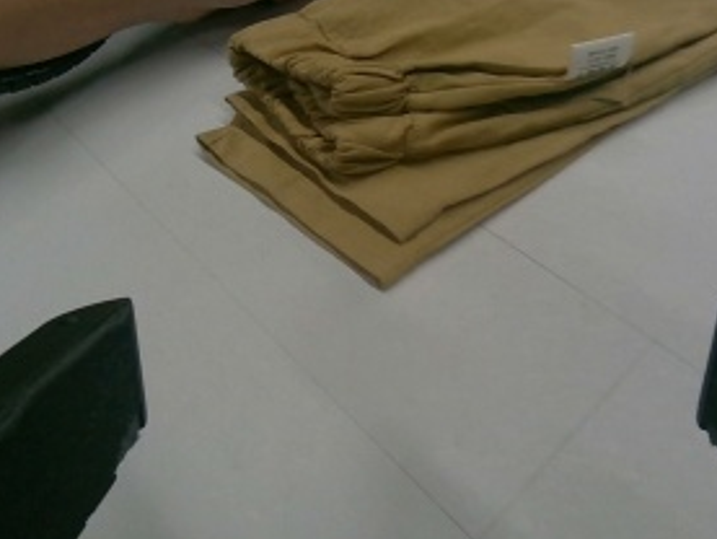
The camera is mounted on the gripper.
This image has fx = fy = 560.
The direct distance between the spot at pixel (568,195) and the garment at (467,89) works out to 2.4 inches.
Looking through the camera, the small white label at (601,55) is about 9.2 inches away.
The actual distance between the spot at pixel (513,436) and the small white label at (601,55) is close to 6.3 inches.
The estimated distance from the spot at pixel (350,63) to the spot at pixel (511,73) is 2.7 inches.
The vector from the spot at pixel (205,24) to the spot at pixel (223,22) has a length of 0.4 inches.
Comparing the spot at pixel (205,24) and the garment at (467,89), the smaller distance from the camera belongs to the garment at (467,89).
Seen from the camera, of the spot at pixel (223,22) and the spot at pixel (301,426) the further one is the spot at pixel (223,22).
The camera sees the spot at pixel (511,73) at a depth of 9.5 inches.
